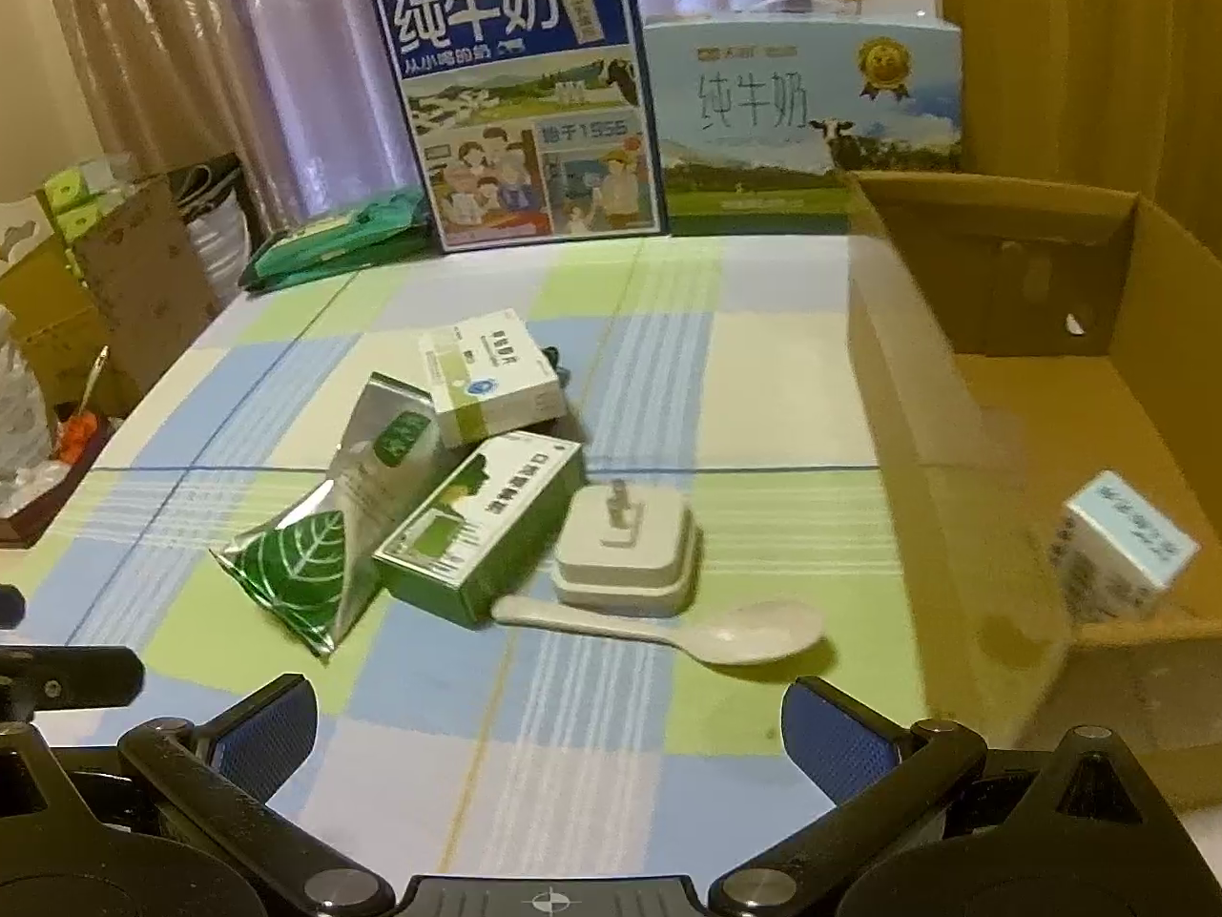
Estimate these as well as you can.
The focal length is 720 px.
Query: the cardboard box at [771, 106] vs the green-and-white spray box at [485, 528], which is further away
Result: cardboard box
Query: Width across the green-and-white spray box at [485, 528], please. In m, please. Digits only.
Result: 0.064
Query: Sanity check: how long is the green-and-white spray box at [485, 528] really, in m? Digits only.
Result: 0.118
